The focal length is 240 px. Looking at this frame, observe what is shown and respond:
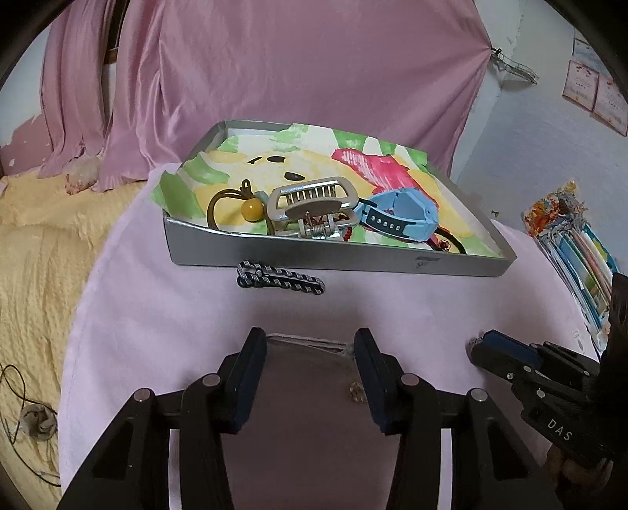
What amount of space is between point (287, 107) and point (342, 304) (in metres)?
0.879

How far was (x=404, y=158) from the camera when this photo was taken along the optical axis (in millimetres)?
345

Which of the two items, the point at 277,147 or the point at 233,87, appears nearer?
the point at 277,147

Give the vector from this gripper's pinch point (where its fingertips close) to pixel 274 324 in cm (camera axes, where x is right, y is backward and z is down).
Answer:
(-2.0, -0.3, -0.6)

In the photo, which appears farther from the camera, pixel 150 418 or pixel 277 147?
pixel 277 147

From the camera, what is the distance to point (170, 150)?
55.3 cm

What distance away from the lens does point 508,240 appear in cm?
32.9

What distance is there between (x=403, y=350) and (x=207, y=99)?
2.998 feet

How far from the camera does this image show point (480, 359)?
138 mm

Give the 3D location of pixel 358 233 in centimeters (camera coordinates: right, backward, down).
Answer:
(4.2, -20.5, -3.5)

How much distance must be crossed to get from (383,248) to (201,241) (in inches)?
4.39

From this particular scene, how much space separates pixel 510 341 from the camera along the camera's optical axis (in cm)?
13.3

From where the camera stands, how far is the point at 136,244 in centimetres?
14.4

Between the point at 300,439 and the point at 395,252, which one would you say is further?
the point at 395,252

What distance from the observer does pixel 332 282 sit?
0.165 metres

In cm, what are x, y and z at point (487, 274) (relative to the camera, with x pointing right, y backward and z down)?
(19.7, -21.6, 0.2)

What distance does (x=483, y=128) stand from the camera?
3.091 feet

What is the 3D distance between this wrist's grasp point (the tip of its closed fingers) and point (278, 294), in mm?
34

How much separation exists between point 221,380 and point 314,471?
0.066m

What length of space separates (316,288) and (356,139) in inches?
11.06

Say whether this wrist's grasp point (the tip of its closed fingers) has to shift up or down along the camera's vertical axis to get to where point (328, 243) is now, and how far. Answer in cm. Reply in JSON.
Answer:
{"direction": "up", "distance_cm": 5.2}

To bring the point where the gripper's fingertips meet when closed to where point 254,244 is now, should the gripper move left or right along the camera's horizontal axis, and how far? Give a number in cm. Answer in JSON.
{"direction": "left", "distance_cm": 3.2}

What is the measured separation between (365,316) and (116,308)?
0.158m

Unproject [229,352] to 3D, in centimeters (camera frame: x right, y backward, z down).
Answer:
(-4.2, -11.6, 4.1)

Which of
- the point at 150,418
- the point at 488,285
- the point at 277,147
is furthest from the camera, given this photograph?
the point at 277,147

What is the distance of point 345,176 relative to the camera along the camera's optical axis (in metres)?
0.283

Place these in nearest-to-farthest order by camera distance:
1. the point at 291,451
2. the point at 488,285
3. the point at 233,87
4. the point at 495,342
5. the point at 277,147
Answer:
1. the point at 291,451
2. the point at 495,342
3. the point at 488,285
4. the point at 277,147
5. the point at 233,87
